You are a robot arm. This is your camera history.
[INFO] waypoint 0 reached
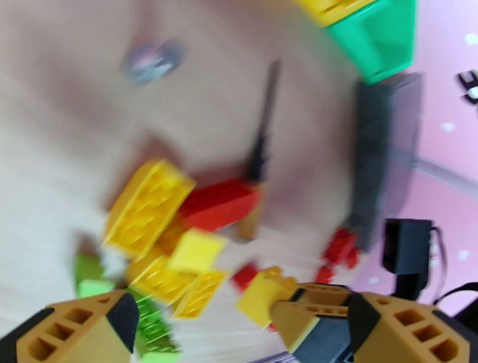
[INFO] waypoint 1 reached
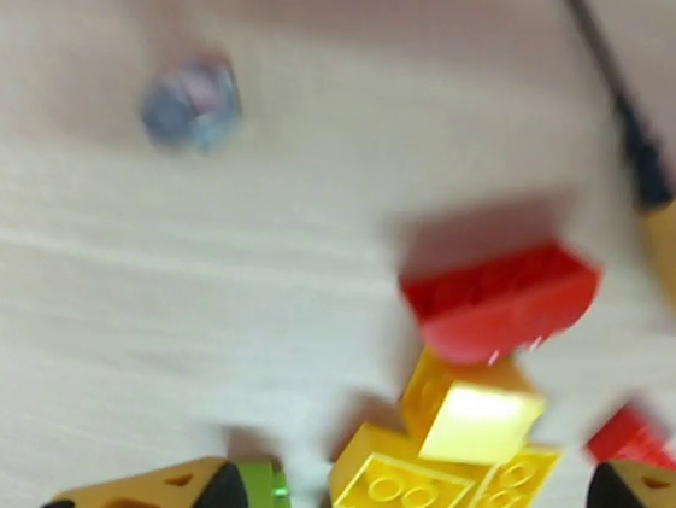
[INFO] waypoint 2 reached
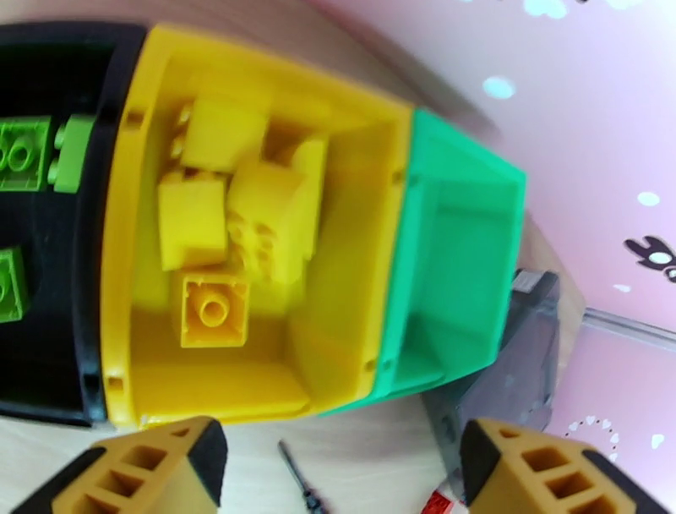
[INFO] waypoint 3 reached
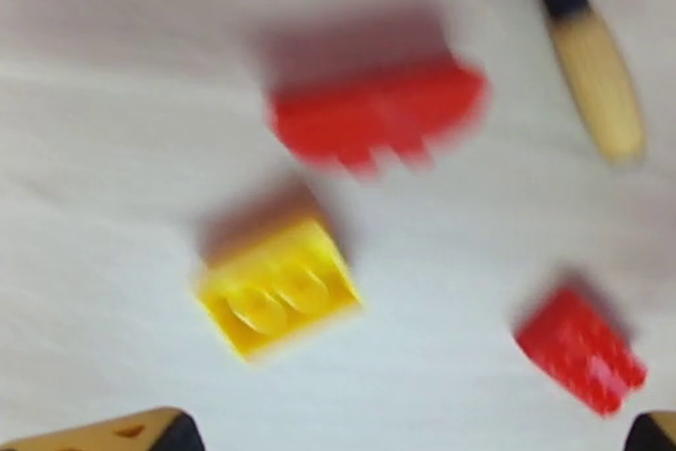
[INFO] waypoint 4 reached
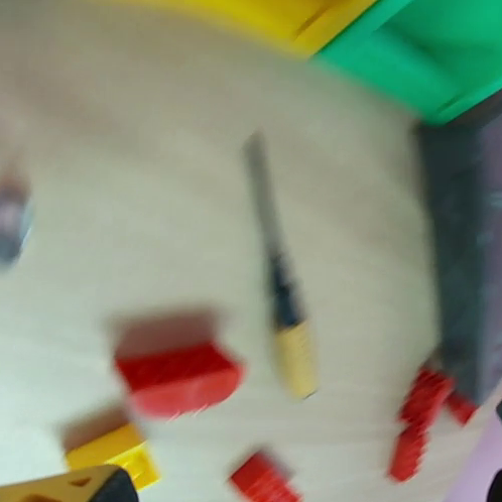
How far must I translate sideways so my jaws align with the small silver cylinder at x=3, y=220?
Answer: Roughly 4.7 in to the left.
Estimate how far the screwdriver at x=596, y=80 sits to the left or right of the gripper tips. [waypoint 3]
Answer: That's 2.5 in to the right.
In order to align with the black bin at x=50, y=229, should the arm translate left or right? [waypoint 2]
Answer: It's left for the black bin at x=50, y=229.
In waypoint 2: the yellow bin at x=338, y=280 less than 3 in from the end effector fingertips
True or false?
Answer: False.
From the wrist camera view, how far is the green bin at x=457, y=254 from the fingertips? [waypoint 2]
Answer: Looks like 7.7 in.
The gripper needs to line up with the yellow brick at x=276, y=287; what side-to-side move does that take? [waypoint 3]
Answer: 1.7 in to the left, roughly.
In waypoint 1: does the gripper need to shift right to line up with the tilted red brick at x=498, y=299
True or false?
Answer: True.
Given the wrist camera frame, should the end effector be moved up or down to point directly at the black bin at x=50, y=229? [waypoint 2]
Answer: That's a move up.
